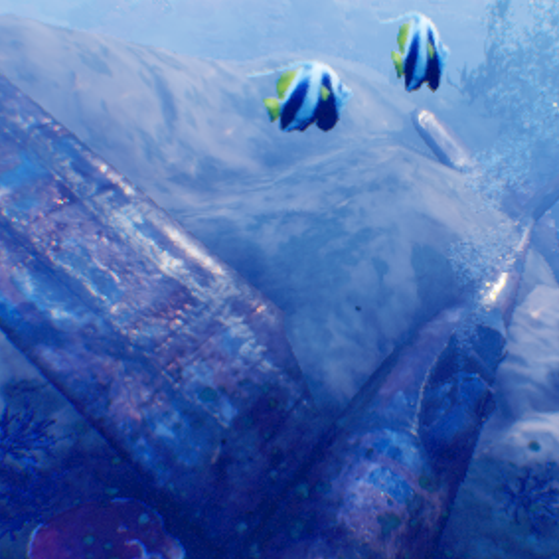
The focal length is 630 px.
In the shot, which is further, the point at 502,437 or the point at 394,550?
the point at 502,437

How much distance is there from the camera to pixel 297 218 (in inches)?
326

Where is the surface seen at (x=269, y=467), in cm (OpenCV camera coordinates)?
(-3, 178, 629)

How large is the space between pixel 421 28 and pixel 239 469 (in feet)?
13.8

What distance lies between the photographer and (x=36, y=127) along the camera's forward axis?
269 inches

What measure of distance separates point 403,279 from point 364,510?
341 cm

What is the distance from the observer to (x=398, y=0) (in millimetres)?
26895

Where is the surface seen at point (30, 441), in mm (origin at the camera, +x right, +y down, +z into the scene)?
(-2068, 1373, 6010)

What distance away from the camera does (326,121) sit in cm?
453

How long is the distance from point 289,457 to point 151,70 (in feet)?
22.7

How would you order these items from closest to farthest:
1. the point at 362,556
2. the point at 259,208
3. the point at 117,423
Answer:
1. the point at 362,556
2. the point at 117,423
3. the point at 259,208

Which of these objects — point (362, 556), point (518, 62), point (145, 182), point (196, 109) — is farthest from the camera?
point (518, 62)

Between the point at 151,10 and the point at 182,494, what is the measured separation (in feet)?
78.5

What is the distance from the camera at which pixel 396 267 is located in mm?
7828

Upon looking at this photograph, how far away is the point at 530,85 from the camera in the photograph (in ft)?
47.4

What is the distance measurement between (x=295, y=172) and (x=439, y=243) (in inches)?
97.5

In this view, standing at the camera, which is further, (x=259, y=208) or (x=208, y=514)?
(x=259, y=208)

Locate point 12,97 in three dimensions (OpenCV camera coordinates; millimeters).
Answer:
(-2626, -1873, 6859)

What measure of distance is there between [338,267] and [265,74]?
18.8 feet

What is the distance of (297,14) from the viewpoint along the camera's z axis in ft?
82.1

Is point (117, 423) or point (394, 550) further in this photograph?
point (117, 423)

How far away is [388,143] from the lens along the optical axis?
32.8ft

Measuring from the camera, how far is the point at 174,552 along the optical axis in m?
5.21
